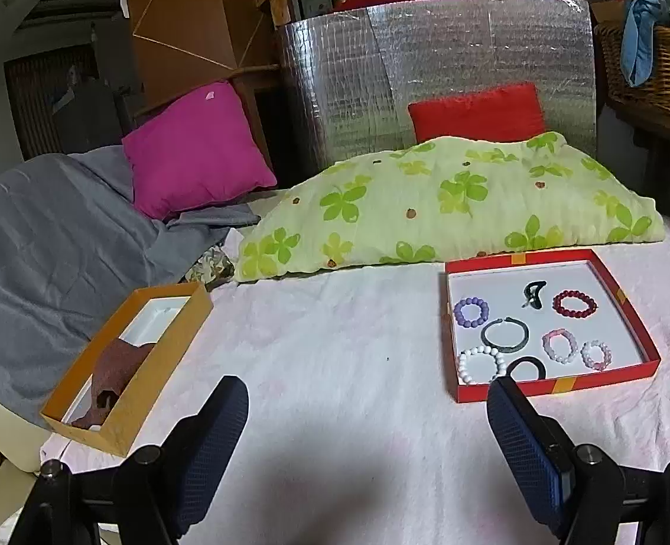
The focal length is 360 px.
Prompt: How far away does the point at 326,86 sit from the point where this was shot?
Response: That's 1.089 m.

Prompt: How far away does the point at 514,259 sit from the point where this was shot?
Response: That's 0.544 m.

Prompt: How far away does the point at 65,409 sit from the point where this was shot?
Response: That's 0.459 m.

